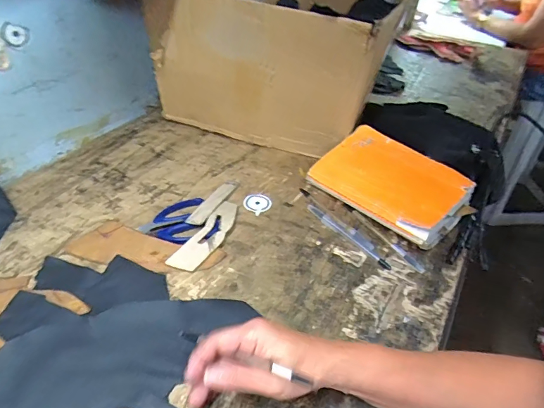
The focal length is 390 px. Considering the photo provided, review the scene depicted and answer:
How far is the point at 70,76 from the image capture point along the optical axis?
620 mm

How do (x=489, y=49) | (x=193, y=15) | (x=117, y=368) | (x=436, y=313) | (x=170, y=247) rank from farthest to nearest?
(x=489, y=49), (x=193, y=15), (x=170, y=247), (x=436, y=313), (x=117, y=368)

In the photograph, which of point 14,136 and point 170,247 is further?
point 14,136

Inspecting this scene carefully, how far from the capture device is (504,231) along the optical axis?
1.637m

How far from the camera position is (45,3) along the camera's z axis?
54.3 centimetres

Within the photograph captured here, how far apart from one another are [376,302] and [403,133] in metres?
0.299

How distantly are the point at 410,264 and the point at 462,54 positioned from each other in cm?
84.3

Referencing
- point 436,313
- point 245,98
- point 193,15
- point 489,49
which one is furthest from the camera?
point 489,49

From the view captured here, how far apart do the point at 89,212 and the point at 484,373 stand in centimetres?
50.1

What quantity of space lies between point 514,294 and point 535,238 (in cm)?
26.7

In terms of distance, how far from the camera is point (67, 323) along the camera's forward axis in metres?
0.404

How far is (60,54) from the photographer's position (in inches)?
23.46

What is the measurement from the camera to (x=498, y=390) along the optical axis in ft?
1.054

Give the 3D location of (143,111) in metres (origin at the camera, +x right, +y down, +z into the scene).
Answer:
(-0.257, -0.186, 0.788)

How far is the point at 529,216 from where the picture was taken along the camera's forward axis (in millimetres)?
1660

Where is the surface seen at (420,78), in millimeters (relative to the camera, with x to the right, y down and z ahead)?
(365, -309, 966)

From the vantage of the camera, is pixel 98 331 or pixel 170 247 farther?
pixel 170 247

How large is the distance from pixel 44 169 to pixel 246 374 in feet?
1.625

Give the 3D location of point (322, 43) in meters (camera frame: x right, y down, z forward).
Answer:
(0.070, -0.220, 0.538)

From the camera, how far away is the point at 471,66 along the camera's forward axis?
103.8cm

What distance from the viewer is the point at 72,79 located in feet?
2.060

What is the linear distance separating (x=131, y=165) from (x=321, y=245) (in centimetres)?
33.7

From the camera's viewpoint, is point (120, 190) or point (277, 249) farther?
point (120, 190)
